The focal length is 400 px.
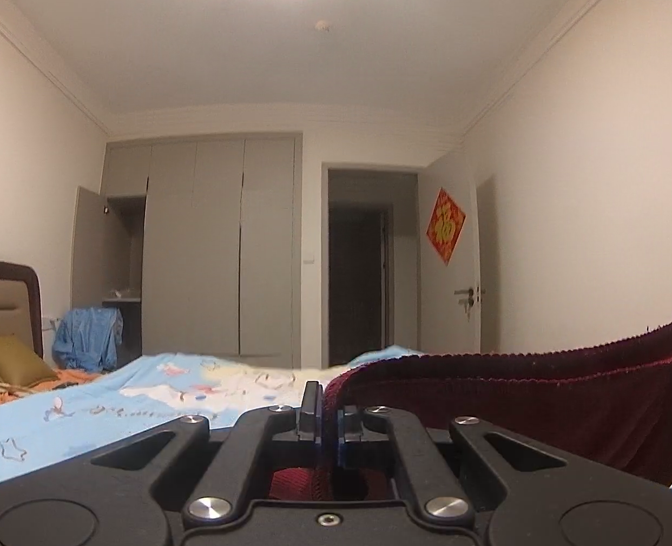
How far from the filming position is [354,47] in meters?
2.488

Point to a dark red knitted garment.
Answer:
[568, 403]

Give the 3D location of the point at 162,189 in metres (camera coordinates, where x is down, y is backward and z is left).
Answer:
(-0.727, -3.196, 1.469)

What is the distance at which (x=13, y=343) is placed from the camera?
1536mm

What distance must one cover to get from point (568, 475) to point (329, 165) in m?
3.430

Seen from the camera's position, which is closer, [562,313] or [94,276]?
[562,313]

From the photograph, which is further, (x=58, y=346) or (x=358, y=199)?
(x=358, y=199)

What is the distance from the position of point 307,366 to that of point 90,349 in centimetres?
167.6

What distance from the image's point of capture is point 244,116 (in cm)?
331.6

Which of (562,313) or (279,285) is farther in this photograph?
(279,285)

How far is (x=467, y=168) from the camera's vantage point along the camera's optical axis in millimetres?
2624

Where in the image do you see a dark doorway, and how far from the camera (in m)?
[363,268], 4.922 m

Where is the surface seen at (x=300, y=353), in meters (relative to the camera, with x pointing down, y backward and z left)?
(0.637, -3.179, 0.281)

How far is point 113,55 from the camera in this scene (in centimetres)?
227.3

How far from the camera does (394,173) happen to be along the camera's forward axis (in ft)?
11.773

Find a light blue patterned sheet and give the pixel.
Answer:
(54, 425)

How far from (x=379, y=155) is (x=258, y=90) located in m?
1.159

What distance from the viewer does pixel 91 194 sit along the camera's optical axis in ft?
9.722

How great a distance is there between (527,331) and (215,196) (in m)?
2.596

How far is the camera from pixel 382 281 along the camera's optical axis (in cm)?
487.6

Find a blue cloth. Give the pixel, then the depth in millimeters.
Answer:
[90, 338], 2499 millimeters
